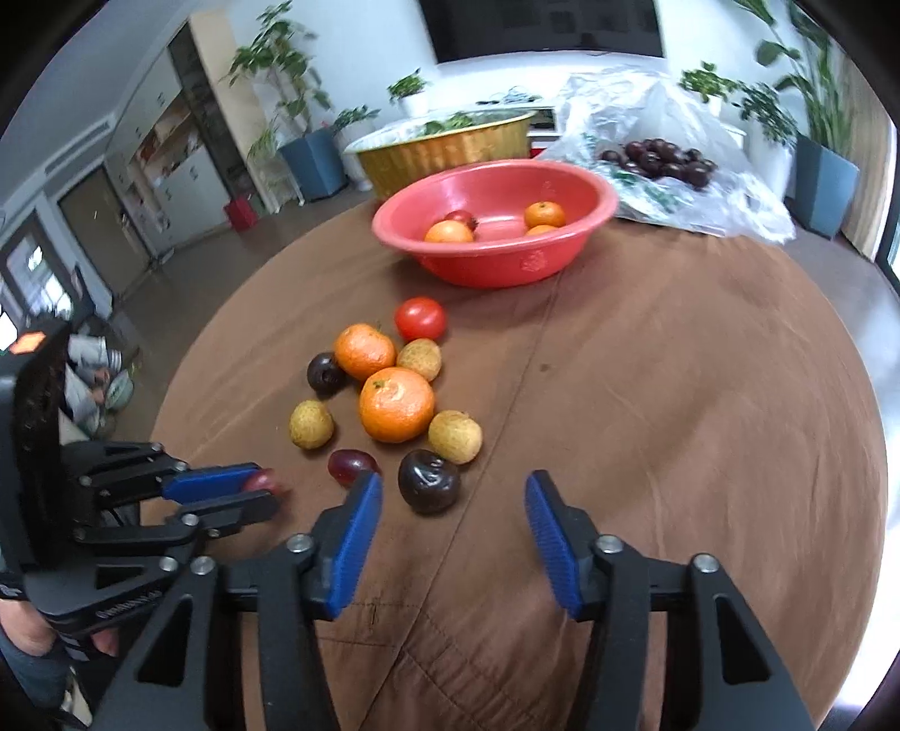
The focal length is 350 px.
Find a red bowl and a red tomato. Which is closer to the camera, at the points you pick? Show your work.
Red bowl: at (498, 191), depth ≈ 30.1 cm
Red tomato: at (420, 315), depth ≈ 20.9 cm
Depths: 20.9 < 30.1
Closer: red tomato
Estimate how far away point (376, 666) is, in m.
0.11
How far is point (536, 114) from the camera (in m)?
1.48
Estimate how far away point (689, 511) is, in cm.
12.4
